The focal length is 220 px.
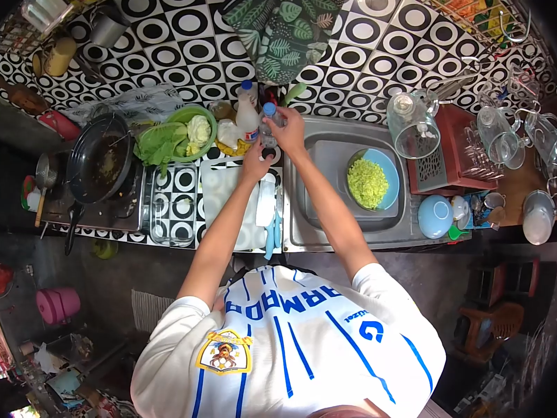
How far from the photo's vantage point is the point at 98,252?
1.176m

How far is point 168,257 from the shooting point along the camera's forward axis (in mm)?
1539

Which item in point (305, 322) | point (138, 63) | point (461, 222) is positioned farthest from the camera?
point (461, 222)

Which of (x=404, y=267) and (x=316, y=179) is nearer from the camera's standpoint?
(x=316, y=179)

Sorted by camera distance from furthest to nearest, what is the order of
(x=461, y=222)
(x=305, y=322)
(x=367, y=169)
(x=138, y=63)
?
(x=461, y=222), (x=367, y=169), (x=138, y=63), (x=305, y=322)

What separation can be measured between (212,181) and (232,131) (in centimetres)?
19.7

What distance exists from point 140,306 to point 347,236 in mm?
1747

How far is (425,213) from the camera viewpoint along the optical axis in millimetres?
738

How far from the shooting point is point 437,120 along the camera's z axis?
1.773 ft

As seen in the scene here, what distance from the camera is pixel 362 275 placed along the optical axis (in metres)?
0.347

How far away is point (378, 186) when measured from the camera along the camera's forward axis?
0.661 metres

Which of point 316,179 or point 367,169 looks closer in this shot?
point 316,179

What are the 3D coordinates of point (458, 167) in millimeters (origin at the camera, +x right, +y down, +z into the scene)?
(600, -129, 509)

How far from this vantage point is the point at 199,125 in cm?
65.7

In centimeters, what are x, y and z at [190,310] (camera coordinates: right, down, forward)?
(-12.6, 15.1, 27.1)

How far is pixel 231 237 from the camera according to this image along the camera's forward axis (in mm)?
461

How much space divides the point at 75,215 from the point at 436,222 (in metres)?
1.332

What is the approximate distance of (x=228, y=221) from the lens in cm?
47.2

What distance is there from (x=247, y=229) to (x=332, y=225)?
1.166 ft

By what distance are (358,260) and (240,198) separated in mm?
306

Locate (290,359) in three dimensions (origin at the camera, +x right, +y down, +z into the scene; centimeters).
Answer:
(1.8, 17.9, 20.8)

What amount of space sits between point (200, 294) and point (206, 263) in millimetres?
76

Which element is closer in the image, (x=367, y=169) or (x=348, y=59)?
(x=348, y=59)
